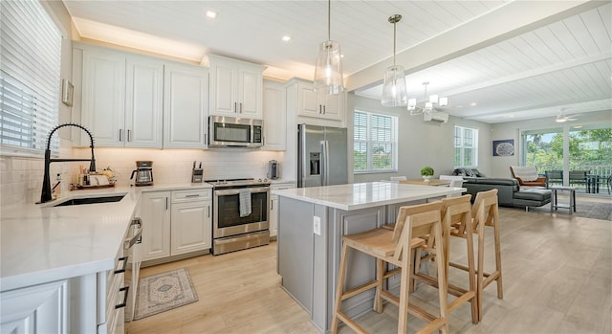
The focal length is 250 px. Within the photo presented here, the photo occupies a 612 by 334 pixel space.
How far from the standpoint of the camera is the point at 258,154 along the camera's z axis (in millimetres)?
4195

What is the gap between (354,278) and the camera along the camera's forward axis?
193 cm

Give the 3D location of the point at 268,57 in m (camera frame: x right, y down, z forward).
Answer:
(-0.57, -1.64, 3.79)

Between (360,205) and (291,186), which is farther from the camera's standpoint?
(291,186)

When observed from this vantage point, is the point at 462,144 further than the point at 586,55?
Yes

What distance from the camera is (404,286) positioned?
1.39 meters

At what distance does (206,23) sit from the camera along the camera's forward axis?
2.83 m

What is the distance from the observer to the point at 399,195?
78.6 inches

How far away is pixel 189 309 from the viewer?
205 cm

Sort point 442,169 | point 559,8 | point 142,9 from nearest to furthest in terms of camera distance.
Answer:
point 559,8 → point 142,9 → point 442,169

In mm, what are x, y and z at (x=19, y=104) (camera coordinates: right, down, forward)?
(-1882, -408, 1653)

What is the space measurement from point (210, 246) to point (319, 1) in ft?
10.00

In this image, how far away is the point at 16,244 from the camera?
89cm

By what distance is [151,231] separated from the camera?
2.83 metres

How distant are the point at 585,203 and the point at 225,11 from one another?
10047 millimetres

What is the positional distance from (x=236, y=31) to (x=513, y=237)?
4.97 m

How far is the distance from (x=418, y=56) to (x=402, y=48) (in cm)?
26

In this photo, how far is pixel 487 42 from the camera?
265 centimetres

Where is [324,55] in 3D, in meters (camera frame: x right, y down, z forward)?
(0.16, -0.98, 2.22)

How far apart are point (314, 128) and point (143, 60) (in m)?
2.39

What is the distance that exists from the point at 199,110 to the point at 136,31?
3.63 ft

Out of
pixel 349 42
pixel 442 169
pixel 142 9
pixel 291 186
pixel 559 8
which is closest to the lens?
pixel 559 8

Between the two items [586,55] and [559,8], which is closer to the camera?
[559,8]
